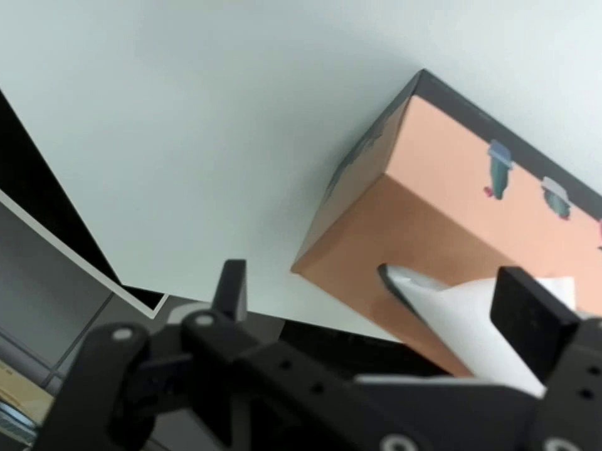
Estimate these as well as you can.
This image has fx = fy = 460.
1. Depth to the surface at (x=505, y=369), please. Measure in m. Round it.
The surface at (x=505, y=369) appears at a camera distance of 0.25 metres.
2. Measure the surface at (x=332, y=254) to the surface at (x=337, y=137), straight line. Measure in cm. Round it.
The distance of the surface at (x=332, y=254) from the surface at (x=337, y=137) is about 13 centimetres.
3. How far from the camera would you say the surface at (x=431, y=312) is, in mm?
The depth of the surface at (x=431, y=312) is 274 millimetres.
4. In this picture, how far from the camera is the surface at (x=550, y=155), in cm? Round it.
The z-distance from the camera to the surface at (x=550, y=155) is 34 centimetres.
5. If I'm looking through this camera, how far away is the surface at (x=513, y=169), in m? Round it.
The distance between the lens and the surface at (x=513, y=169) is 0.31 metres.
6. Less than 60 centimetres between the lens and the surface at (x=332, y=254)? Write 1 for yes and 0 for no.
1
